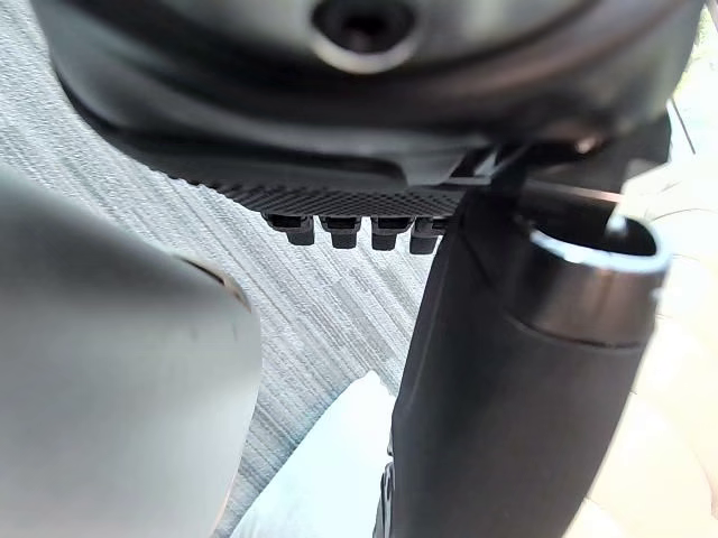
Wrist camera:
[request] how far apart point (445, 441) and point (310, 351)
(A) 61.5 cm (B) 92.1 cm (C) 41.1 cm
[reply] A
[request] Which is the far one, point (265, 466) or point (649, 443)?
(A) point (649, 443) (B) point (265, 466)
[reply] B
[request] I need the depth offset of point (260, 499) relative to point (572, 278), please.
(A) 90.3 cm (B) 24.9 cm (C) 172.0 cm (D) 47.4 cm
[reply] D
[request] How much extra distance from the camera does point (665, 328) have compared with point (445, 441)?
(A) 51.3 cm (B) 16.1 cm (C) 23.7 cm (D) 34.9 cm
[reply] A
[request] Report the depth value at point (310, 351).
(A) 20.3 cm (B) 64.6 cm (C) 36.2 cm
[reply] B
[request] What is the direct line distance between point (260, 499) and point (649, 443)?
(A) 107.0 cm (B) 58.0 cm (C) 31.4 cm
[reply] B
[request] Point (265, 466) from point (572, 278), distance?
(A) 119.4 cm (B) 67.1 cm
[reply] B
